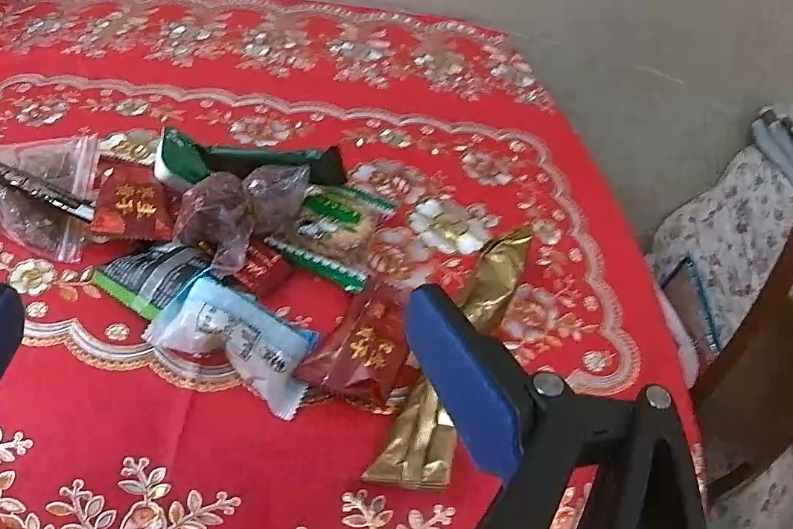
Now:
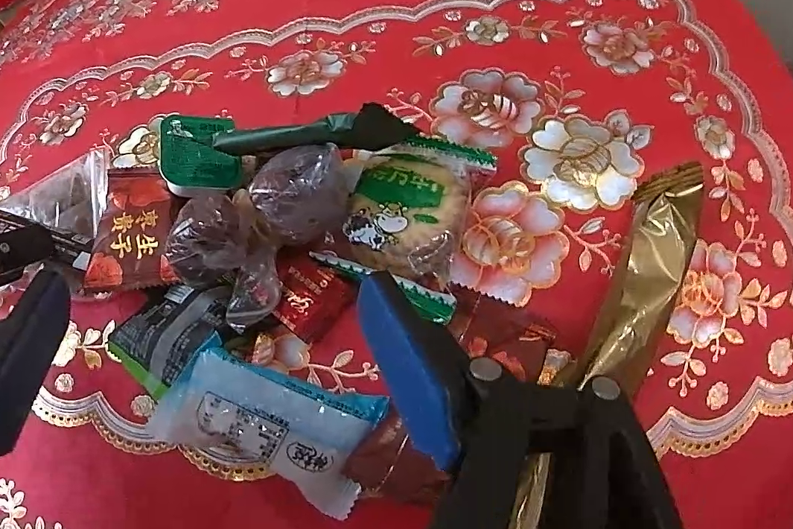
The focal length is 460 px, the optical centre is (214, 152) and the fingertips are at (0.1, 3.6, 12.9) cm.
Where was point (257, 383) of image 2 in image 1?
[241, 303]
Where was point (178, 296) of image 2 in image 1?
[165, 248]
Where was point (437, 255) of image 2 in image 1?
[355, 252]
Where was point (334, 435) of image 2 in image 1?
[289, 346]
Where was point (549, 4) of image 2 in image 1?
[443, 132]
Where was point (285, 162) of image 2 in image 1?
[270, 171]
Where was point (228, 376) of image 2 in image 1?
[221, 295]
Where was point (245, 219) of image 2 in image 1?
[245, 197]
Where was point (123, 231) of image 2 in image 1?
[126, 196]
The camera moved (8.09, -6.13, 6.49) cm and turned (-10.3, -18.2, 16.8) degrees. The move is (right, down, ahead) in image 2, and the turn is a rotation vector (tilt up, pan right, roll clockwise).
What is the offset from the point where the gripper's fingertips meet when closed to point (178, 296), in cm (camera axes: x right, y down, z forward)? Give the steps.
Same point in image 1: (165, 248)
Lens distortion: small
With the camera's turn undone = (165, 248) rotated by (10.3, 18.2, -16.8) degrees = (329, 154)
Shift in x = 329 - 178 = 151 px
Pixels from centre = 329 - 214 = 115 px
Depth = (focal length · move right - pixels from centre · move ahead) / shift = (460 · 8.09 - 115 · 6.49) / 151 = (3721.4 - 746.35) / 151 = 2975.05 / 151 = 19.7 cm
Right of the camera ≈ -1.6 cm
Down from the camera ≈ 6.4 cm
Offset = (right, down, depth) - fingertips = (-1.6, 6.4, 19.7) - (0.1, 3.6, 12.9) = (-1.7, 2.8, 6.8) cm
Between the fingers? no
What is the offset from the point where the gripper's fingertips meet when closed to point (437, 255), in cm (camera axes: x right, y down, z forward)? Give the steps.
Same point in image 1: (355, 252)
Lens distortion: significant, but it mostly cancels in the depth
With the camera's turn undone = (355, 252) rotated by (10.3, 18.2, -16.8) degrees = (549, 103)
Shift in y = 103 - 255 = -152 px
Pixels from centre = 103 - 152 = -49 px
Depth = (focal length · move down - pixels from centre · move ahead) / shift = (460 · (-6.13) - (-49) · 6.49) / (-152) = (-2819.8 - (-318.01)) / (-152) = -2501.79 / (-152) = 16.5 cm
Right of the camera ≈ 9.0 cm
Down from the camera ≈ 4.1 cm
Offset = (right, down, depth) - fingertips = (9.0, 4.1, 16.5) - (0.1, 3.6, 12.9) = (8.9, 0.5, 3.6) cm
Between the fingers? no
